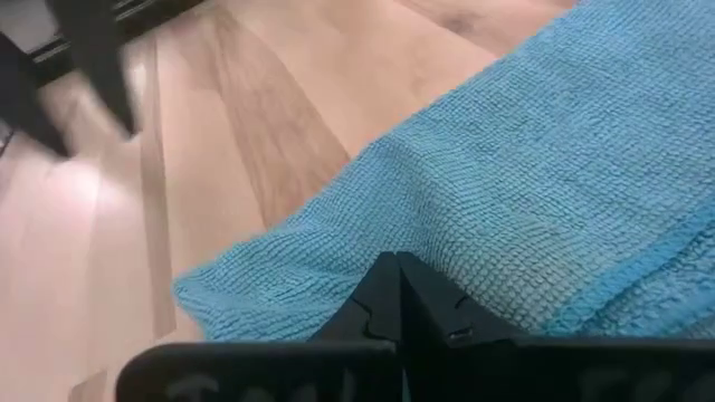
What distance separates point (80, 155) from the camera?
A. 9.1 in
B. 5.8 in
A
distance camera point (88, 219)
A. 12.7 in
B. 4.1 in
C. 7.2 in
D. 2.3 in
C
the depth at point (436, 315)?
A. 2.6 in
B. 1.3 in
A
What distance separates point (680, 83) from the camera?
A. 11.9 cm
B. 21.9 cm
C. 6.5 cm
A
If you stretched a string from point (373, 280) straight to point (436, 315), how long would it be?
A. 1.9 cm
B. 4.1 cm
A
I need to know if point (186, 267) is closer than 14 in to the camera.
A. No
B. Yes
B
